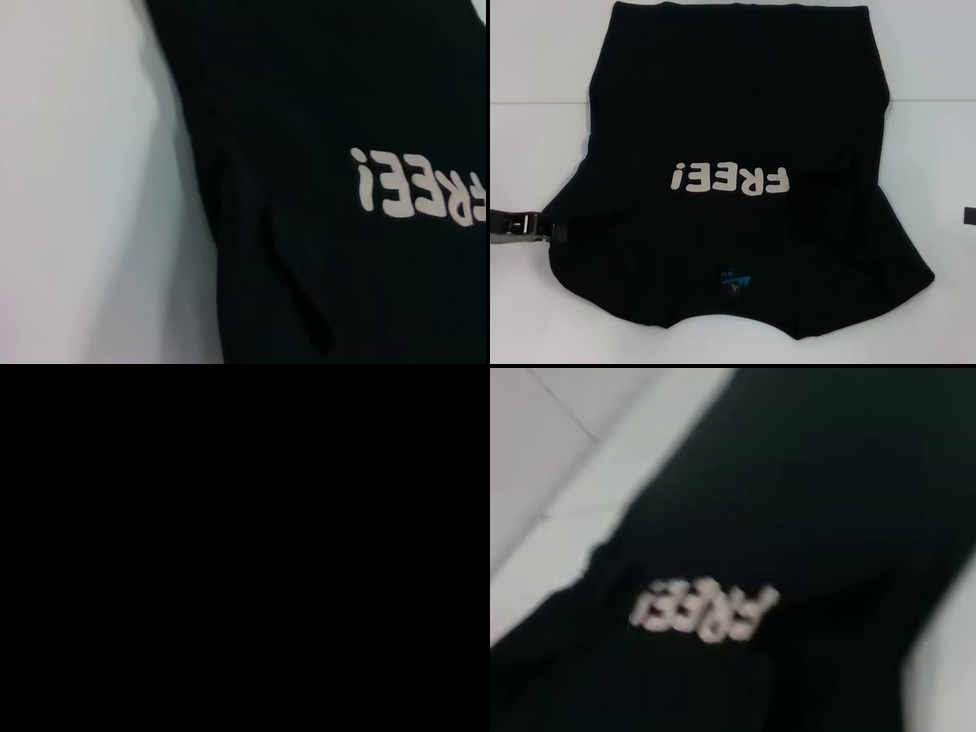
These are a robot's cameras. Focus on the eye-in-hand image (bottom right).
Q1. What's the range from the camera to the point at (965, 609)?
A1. 33.6 centimetres

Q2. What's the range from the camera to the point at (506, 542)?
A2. 92.9 centimetres

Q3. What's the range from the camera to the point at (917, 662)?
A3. 32.9 centimetres

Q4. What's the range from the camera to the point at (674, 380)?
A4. 116.6 centimetres

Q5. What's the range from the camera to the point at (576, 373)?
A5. 101.1 centimetres

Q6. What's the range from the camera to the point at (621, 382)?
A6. 107.7 centimetres

